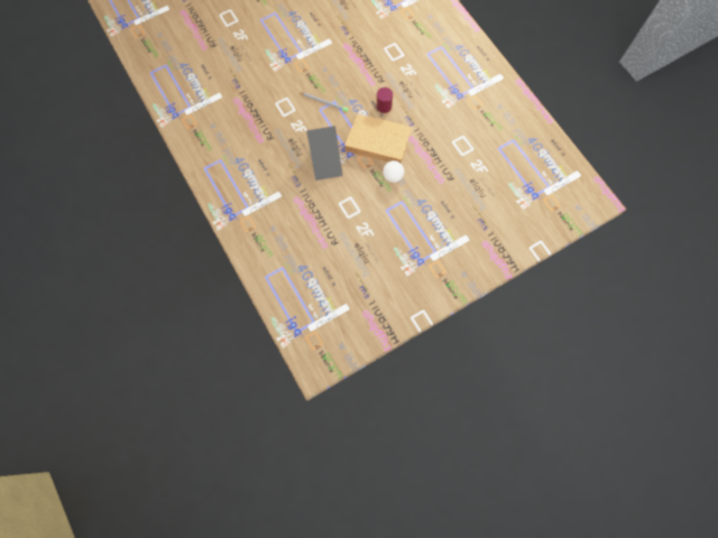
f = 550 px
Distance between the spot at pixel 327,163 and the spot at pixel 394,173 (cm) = 14
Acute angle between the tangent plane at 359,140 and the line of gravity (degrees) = 75
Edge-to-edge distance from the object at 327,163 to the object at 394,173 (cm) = 9
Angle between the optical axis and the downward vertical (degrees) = 17
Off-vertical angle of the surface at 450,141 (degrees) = 90
